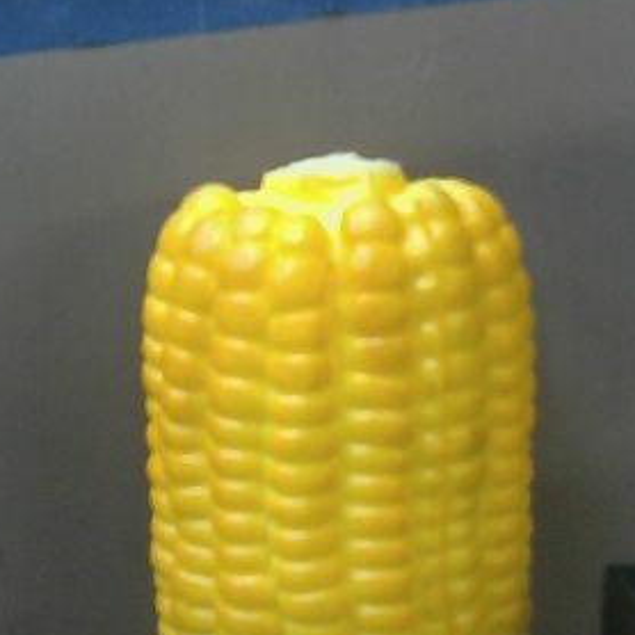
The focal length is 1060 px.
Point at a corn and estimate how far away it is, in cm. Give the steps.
Location: (336, 314)
Opposite edges: (149, 457), (528, 457)
Size in the image = 528 - 149 = 379 px
Real size: about 4.8 cm
Depth = focal length * real size / size in the image = 1060 * 4.8 / 379 = 13.4 cm
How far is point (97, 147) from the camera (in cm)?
16.6
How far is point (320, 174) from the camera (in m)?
0.135
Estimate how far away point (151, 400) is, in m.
0.140
